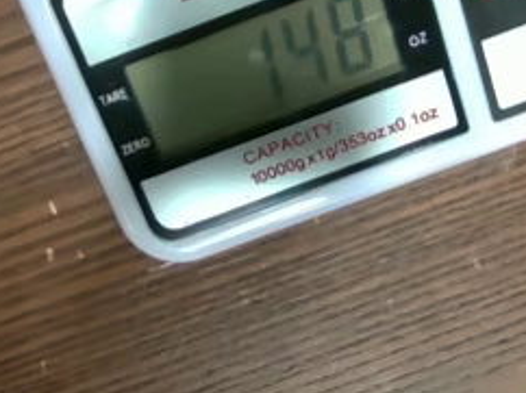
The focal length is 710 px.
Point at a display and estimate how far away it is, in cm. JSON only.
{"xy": [229, 83], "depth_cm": 13.9}
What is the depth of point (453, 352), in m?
0.170
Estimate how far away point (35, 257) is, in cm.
16.2
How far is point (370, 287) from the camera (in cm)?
16.6
